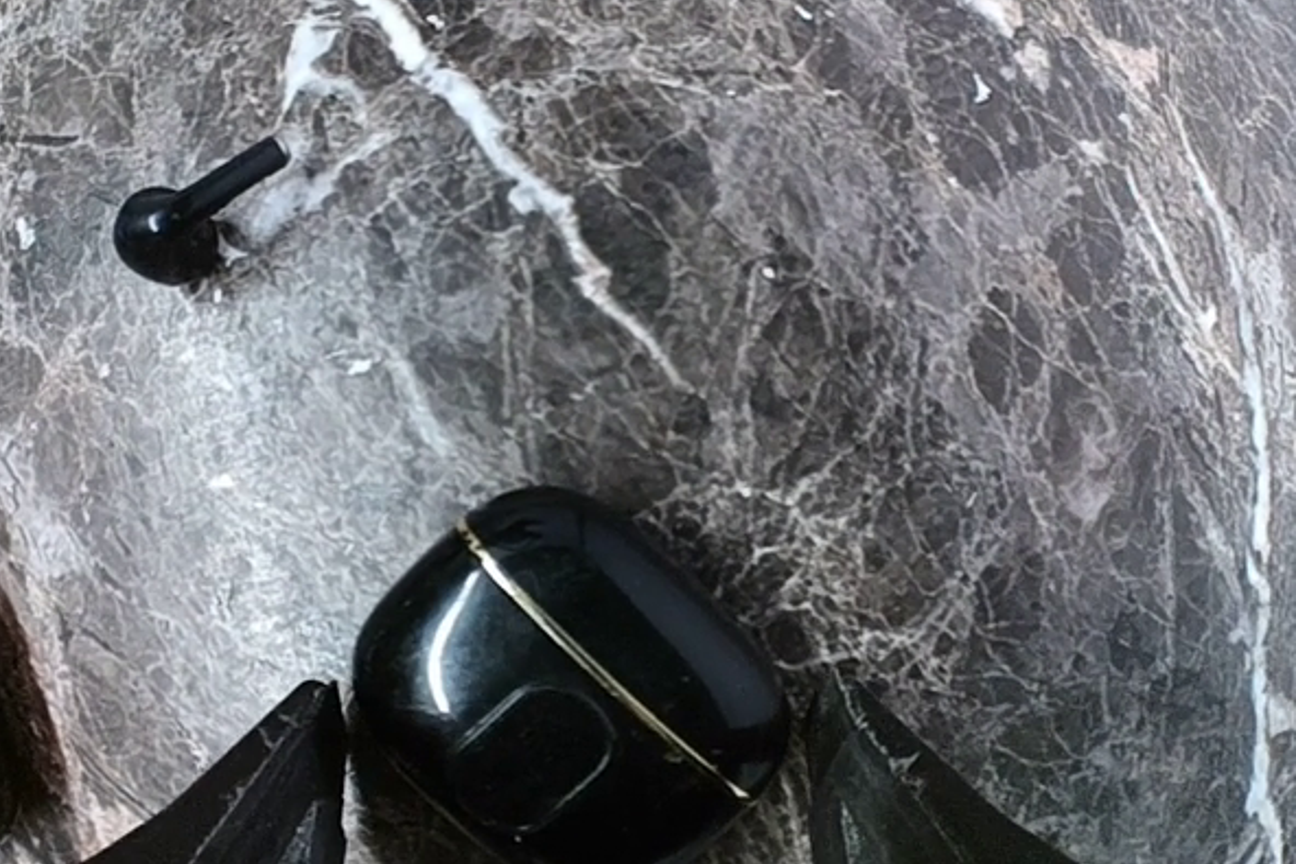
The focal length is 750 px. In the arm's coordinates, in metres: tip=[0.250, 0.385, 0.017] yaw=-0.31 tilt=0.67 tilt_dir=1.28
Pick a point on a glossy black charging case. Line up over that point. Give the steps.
Glossy black charging case: pixel (559, 687)
Spot straight below the gripper: (577, 725)
Gap right in the picture ≈ -0.002 m
Gap up in the picture ≈ 0.009 m
Picture right, in the arm's axes = (cos(yaw), sin(yaw)) = (cos(-0.31), sin(-0.31)) = (0.952, -0.305)
Picture up, in the arm's axes = (-sin(yaw), cos(yaw)) = (0.305, 0.952)
Move = gap right × picture right + gap up × picture up = -0.002 × (0.952, -0.305) + 0.009 × (0.305, 0.952) = (0.001, 0.009) m
Goal = tip + move = (0.250, 0.385) + (0.001, 0.009) = (0.251, 0.394) m
Distance to move = √(0.001² + 0.009²) = 0.009 m
Lined up to begin with (within 0.02 m)? 0.009 < 0.02, so yes
